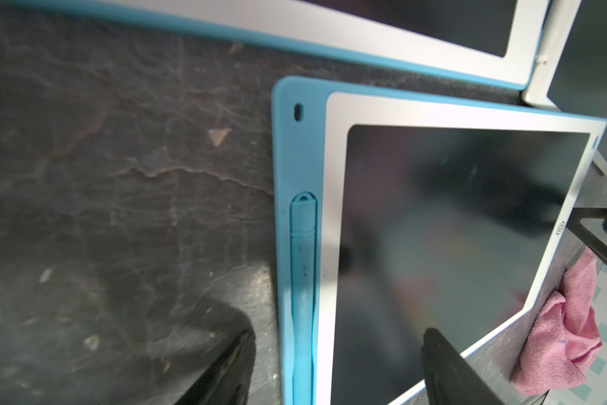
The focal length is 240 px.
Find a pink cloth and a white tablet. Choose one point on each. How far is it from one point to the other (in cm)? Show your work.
Pink cloth: at (562, 343), depth ≈ 28.9 cm
White tablet: at (471, 41), depth ≈ 10.0 cm
Difference across the image ≈ 30.5 cm
Depth difference = 28.9 - 10.0 = 18.9 cm
Distance = sqrt(difference across the image^2 + depth difference^2) = sqrt(30.5^2 + 18.9^2) = 35.9 cm
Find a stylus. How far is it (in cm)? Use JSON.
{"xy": [304, 204], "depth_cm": 8.5}
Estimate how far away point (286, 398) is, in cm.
11.2
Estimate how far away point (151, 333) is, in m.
0.077
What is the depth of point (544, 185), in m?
0.173
